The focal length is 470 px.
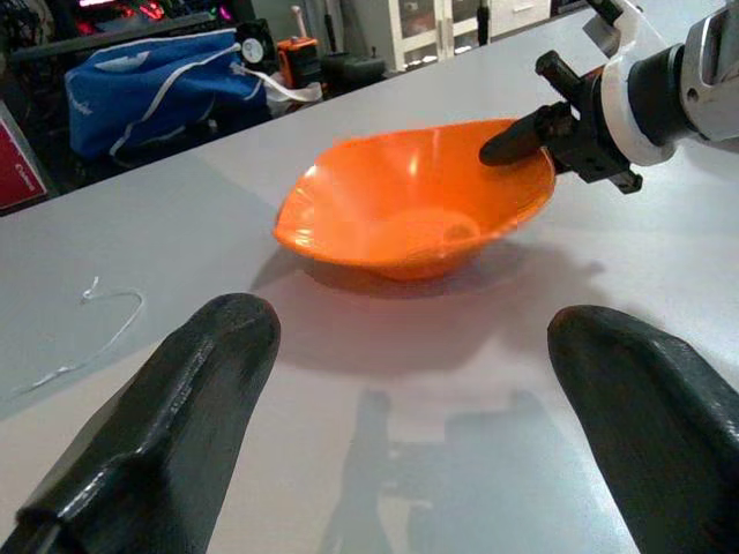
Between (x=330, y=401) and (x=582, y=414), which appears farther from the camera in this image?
(x=330, y=401)

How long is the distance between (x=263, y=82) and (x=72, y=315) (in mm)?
569

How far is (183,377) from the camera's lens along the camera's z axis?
65 millimetres

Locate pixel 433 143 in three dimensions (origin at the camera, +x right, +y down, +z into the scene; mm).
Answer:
(47, -107, 377)

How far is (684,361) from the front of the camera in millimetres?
68

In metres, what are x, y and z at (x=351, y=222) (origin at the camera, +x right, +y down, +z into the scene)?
(-0.018, -0.043, 0.366)

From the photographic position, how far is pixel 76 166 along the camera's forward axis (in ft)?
2.32

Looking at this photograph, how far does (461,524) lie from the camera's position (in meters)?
0.17

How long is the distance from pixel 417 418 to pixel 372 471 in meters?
0.03

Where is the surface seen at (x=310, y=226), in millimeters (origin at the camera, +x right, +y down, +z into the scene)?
(-46, -36, 334)

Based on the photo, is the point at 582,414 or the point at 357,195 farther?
the point at 357,195

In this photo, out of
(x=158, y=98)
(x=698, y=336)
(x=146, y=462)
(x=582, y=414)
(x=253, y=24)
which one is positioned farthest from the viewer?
(x=253, y=24)

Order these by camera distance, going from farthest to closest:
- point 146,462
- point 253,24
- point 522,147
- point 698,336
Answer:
point 253,24 > point 522,147 > point 698,336 > point 146,462

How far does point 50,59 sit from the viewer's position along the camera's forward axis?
2.907 ft

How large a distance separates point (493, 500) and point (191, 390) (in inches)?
6.04

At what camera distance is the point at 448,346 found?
0.26m

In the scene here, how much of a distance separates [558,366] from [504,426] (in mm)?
119

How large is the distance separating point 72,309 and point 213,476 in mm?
341

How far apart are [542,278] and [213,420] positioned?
25.2cm

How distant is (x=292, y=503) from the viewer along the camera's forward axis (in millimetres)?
194

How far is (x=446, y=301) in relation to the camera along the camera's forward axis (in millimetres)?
285

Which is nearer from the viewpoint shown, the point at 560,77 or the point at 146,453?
the point at 146,453

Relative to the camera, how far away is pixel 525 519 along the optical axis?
0.17 metres
